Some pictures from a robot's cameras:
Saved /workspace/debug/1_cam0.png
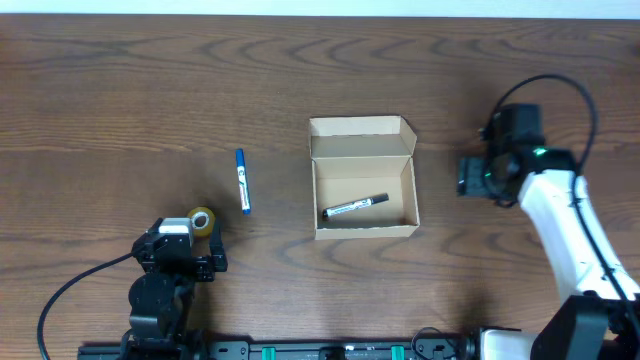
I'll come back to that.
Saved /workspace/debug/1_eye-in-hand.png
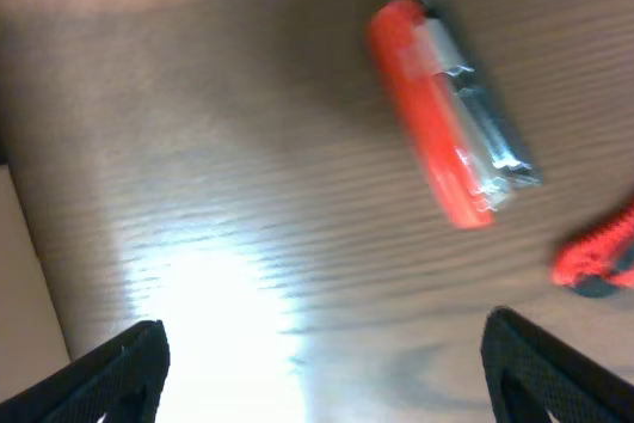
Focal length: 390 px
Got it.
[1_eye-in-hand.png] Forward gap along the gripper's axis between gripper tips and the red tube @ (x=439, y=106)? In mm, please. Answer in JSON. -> {"answer_mm": 94}
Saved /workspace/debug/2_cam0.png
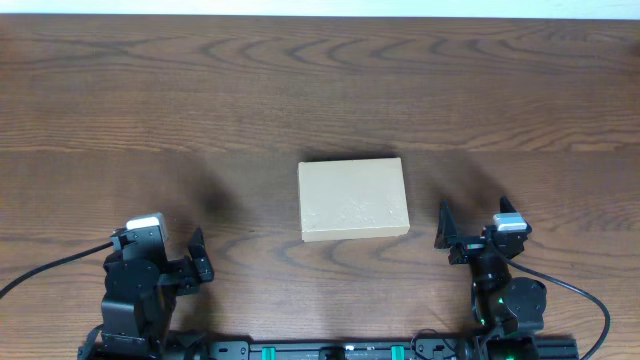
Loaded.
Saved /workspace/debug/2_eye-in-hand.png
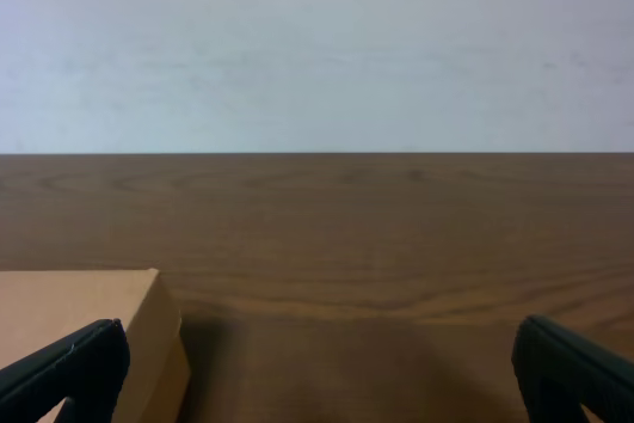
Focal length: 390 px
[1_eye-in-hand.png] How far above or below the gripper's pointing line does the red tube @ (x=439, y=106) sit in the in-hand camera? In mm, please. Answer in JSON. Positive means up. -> {"up_mm": 42}
